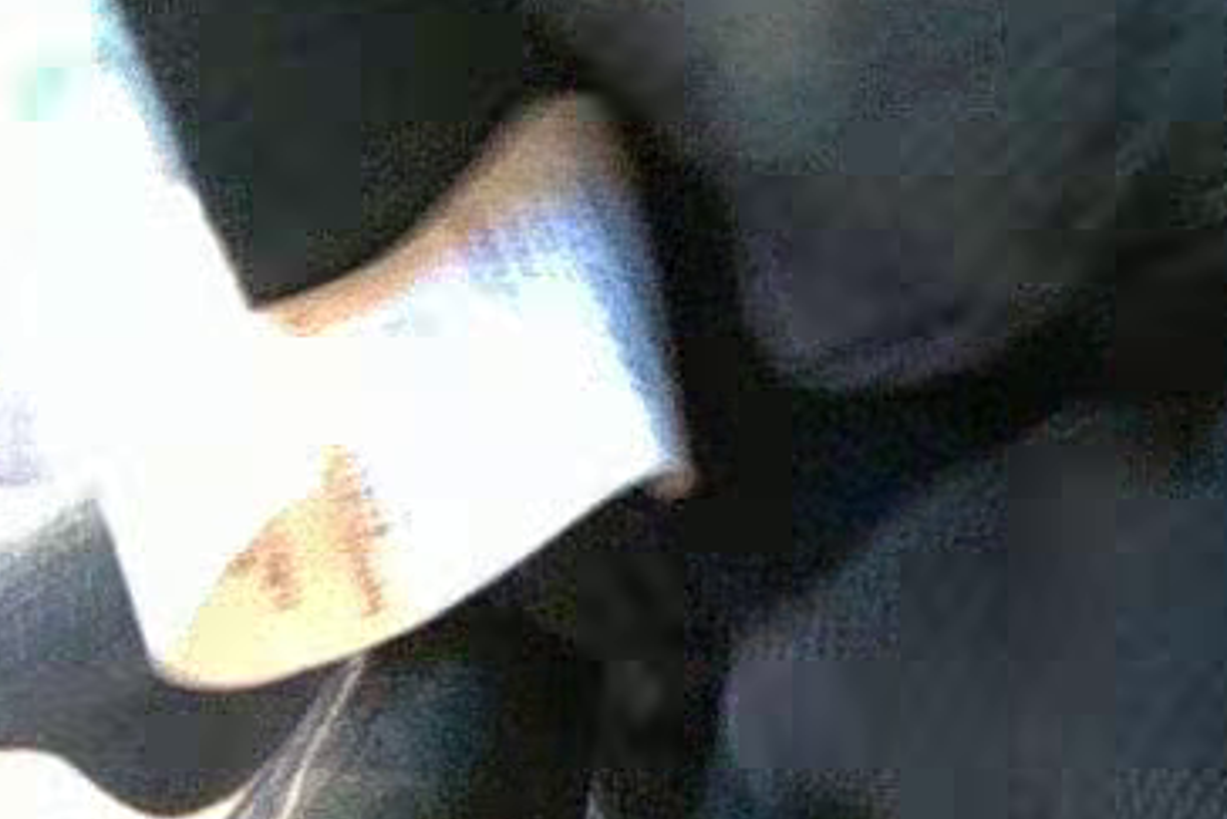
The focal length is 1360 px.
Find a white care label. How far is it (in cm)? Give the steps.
Location: (355, 456)
Edge pixels: (326, 288), (480, 584)
Span in the image = √((480 - 326)² + (584 - 288)²) = 334 px
Physical span ≈ 1.6 cm
Distance from the camera = focal length · physical span / span in the image = 1360 · 1.6 / 334 = 6.5 cm
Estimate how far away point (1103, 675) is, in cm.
6.3
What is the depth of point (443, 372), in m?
0.065
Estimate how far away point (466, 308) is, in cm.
6.5
